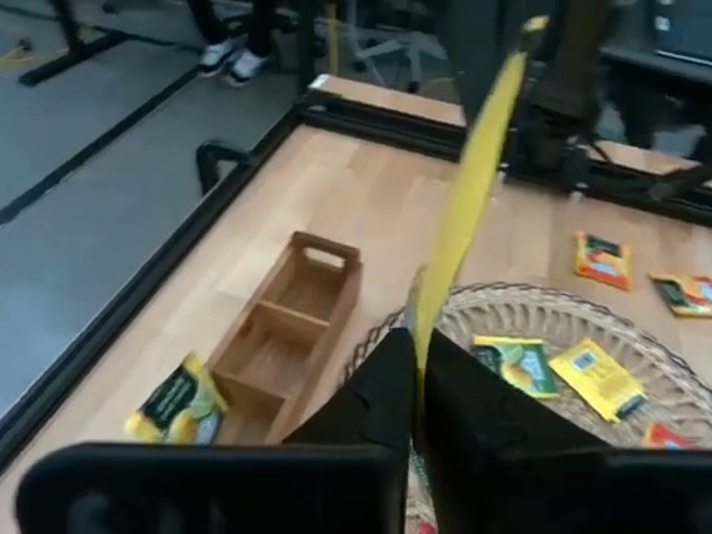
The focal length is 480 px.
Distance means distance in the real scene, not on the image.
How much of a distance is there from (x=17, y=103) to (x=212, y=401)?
2.564m

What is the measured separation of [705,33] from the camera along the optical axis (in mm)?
938

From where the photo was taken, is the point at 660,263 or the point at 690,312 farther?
the point at 660,263

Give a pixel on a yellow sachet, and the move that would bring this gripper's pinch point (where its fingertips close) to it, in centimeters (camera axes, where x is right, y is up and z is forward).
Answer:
(181, 401), offset (-13.6, -7.7, 23.5)

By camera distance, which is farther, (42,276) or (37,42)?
(37,42)

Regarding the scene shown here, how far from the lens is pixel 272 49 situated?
8.646 feet

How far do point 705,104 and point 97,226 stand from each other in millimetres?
1808

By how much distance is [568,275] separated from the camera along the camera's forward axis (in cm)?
55.6

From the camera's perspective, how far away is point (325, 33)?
257.7 cm

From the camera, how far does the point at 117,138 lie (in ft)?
7.007

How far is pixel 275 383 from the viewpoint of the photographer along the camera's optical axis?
420 millimetres

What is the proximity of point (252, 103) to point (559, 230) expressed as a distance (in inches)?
84.51

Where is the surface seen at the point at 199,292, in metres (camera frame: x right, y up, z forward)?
(-0.160, -0.027, 0.492)

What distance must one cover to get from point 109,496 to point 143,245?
1812 millimetres

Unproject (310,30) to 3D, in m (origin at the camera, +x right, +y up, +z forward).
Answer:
(-0.200, 1.051, 2.137)

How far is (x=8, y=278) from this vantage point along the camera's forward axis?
154.0 centimetres

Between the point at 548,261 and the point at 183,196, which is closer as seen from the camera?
the point at 548,261

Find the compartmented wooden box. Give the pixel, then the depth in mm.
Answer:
(287, 334), 444 mm

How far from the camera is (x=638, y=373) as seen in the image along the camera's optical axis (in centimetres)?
46.3
